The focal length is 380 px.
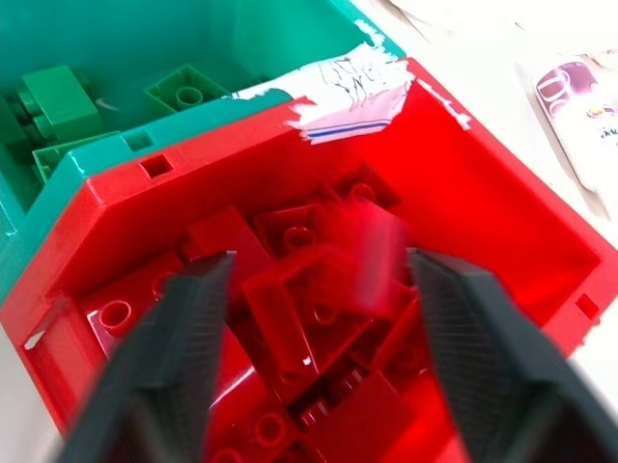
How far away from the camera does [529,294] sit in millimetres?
143

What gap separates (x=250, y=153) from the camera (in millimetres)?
107

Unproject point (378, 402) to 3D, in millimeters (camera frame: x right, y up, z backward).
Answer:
(25, -57, -126)

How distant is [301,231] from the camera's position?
14.3 cm

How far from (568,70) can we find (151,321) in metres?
0.378

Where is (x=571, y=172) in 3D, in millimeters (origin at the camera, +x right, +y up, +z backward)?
(207, 45, -291)

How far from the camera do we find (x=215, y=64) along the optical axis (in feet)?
0.724

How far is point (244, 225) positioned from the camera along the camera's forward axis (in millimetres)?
126

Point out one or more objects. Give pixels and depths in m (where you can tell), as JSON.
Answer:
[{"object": "blurred red block", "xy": [371, 242]}, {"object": "torn paper label", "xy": [348, 82], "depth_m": 0.125}]

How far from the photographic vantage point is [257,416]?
11.3 cm

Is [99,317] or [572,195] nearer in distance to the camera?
[99,317]

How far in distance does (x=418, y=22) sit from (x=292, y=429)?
33.9 cm

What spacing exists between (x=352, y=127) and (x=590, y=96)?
11.29 inches

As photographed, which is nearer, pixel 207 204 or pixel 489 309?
pixel 489 309

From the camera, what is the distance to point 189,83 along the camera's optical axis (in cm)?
19.6

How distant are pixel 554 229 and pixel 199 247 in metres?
0.123

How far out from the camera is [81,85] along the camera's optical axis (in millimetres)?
174

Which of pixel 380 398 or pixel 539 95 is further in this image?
pixel 539 95
